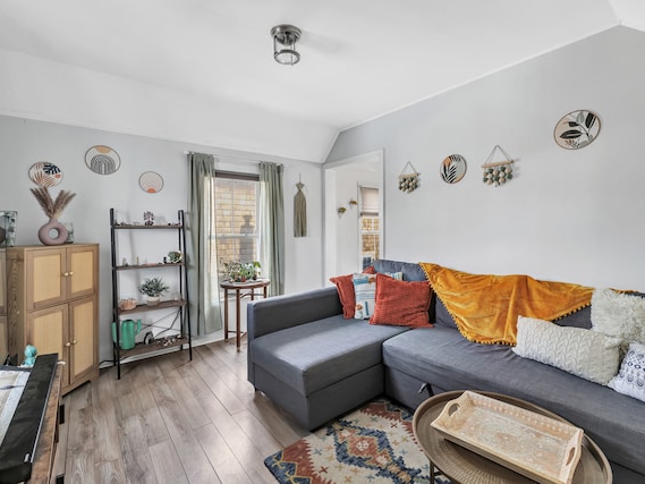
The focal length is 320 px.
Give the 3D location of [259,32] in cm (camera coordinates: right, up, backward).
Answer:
(-40, 134, -206)

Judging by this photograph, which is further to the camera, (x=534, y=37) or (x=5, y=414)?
(x=534, y=37)

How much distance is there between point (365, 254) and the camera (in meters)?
5.50

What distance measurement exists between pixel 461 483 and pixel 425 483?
1.94 feet

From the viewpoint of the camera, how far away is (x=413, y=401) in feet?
6.99

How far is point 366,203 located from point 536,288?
347 cm

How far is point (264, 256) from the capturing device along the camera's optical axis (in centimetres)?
397

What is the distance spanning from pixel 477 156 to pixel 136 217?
3.19 meters

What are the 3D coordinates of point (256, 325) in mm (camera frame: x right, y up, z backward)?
(-495, -638, -2457)

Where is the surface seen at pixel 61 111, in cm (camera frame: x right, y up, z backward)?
(-215, 108, -275)

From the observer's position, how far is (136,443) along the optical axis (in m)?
1.95

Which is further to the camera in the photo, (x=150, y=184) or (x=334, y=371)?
(x=150, y=184)

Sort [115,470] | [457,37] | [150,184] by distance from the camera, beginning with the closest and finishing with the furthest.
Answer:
1. [115,470]
2. [457,37]
3. [150,184]

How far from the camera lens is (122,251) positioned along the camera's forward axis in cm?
313

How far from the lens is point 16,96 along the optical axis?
255 cm

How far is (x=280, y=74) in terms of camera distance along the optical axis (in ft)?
8.61

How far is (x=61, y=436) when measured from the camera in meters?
2.01

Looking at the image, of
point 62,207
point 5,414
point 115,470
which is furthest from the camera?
point 62,207

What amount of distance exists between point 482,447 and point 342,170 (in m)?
4.27

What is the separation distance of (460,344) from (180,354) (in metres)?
2.69

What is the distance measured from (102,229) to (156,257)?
0.52m

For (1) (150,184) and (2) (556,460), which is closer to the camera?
(2) (556,460)

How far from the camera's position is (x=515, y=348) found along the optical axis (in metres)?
1.97
